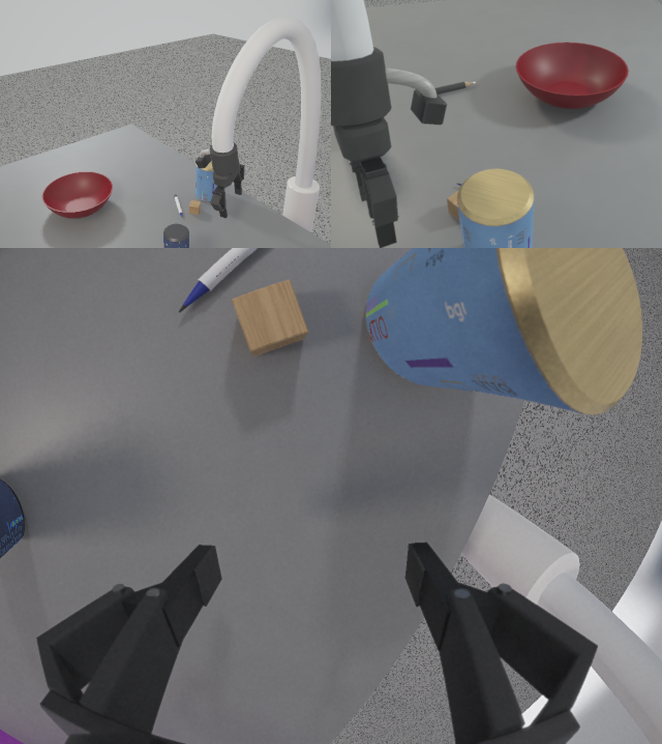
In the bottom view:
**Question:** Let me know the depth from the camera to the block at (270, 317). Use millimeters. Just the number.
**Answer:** 107

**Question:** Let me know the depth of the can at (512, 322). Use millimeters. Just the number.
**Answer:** 49

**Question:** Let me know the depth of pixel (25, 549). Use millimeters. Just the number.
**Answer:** 143

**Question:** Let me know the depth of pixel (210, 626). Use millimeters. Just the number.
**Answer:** 195

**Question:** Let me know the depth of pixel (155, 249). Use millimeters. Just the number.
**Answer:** 99

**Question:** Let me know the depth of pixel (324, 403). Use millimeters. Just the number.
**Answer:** 151

